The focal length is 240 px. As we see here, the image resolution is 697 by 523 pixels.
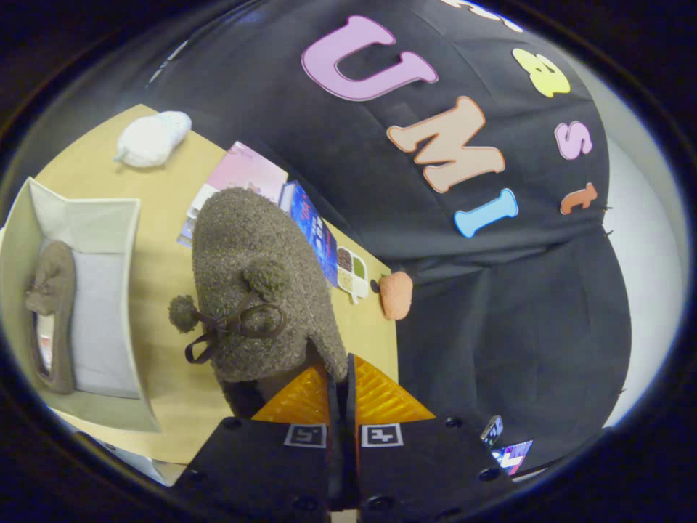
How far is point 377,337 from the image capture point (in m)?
0.747

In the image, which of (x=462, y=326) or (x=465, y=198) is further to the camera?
(x=462, y=326)

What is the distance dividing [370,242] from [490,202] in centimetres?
55.4

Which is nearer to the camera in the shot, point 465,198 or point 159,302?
point 159,302

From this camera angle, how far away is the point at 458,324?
107.9cm

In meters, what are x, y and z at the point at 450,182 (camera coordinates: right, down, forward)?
(0.368, -0.330, 0.765)

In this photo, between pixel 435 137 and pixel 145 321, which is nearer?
pixel 145 321

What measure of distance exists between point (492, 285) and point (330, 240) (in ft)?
3.020

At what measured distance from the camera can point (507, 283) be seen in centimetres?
102.5

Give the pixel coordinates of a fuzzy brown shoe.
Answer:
(258, 290)

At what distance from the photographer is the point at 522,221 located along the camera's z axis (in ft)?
2.865

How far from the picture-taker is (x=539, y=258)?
38.34 inches

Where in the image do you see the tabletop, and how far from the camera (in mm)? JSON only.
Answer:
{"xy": [167, 240], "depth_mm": 330}

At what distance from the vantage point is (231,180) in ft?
1.298

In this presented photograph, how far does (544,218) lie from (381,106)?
924 mm

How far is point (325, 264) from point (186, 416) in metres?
0.474

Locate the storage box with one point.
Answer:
[87, 225]

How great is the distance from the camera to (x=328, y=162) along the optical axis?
0.723 metres

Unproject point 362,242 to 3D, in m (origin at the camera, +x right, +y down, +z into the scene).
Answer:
(0.062, -0.097, 1.033)

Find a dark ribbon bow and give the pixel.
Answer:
(225, 327)

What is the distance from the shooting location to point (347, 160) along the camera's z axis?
71.7 centimetres

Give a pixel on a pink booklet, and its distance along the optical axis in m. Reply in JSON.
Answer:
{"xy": [242, 175], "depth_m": 0.428}

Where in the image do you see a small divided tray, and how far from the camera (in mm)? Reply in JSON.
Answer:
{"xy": [351, 272], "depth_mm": 744}
